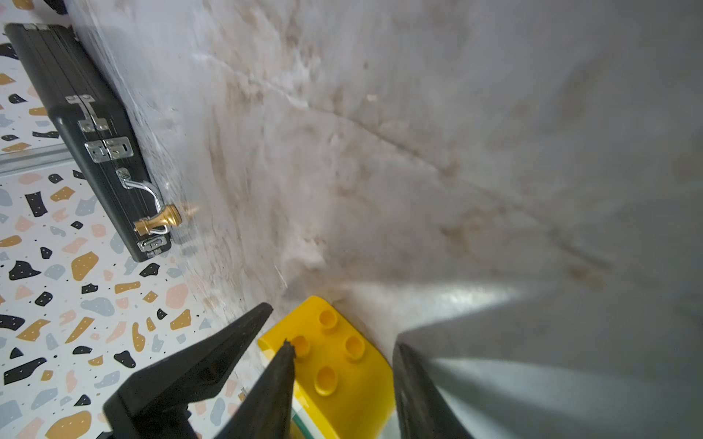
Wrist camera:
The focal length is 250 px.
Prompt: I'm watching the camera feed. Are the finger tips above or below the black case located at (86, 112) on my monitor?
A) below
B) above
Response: A)

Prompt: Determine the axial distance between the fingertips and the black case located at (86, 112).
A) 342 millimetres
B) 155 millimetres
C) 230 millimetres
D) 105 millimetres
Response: C)

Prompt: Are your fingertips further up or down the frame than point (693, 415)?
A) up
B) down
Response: A)

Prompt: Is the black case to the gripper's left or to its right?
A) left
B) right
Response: A)

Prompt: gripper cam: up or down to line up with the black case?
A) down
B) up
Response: B)

